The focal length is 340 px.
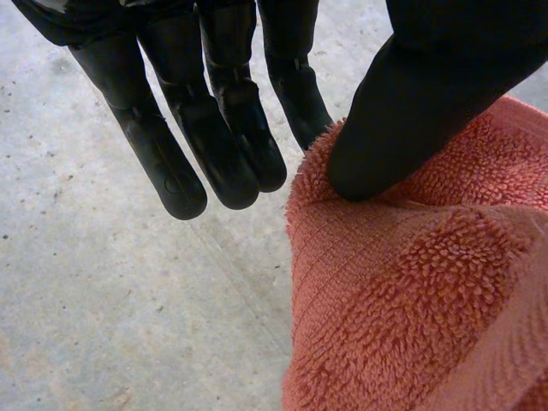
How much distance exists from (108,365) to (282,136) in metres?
0.554

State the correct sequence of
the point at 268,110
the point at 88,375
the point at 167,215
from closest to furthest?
the point at 88,375, the point at 167,215, the point at 268,110

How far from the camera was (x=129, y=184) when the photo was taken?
64.5 cm

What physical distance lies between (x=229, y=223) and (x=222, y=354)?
0.235 metres

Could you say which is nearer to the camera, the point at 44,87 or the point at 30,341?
the point at 30,341

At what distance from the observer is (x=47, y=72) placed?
708 millimetres

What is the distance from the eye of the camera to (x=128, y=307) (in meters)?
0.558

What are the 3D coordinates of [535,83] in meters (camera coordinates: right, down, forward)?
(0.816, -0.391, 1.043)

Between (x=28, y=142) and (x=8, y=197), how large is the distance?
4.60 inches

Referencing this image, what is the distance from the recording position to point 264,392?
0.548 metres

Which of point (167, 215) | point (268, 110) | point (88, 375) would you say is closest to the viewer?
point (88, 375)

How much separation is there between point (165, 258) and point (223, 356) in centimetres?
19.8

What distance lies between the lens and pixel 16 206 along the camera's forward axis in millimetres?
586

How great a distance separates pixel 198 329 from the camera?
0.567 metres

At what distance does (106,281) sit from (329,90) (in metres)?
0.667

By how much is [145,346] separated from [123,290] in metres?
0.099

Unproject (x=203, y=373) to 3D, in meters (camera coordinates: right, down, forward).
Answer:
(-0.116, 0.268, 0.541)

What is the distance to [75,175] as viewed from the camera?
0.630 meters

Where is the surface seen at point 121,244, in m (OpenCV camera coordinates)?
(-0.274, 0.064, 0.597)

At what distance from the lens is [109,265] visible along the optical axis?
0.578 m

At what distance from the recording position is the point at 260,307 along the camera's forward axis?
1.976 feet

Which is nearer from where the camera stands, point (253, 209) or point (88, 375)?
point (88, 375)
